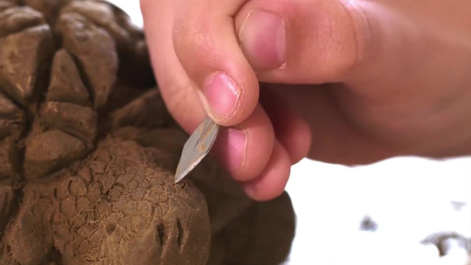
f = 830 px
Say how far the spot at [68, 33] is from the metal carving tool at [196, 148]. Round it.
5 cm
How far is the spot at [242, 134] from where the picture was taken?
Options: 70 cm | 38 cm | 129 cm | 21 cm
21 cm
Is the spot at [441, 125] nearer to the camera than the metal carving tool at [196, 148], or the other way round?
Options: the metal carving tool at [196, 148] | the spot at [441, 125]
the metal carving tool at [196, 148]
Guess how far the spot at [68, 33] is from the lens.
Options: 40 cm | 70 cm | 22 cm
22 cm
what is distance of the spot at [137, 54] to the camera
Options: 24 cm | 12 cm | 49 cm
24 cm
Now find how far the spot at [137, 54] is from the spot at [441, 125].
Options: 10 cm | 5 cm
10 cm
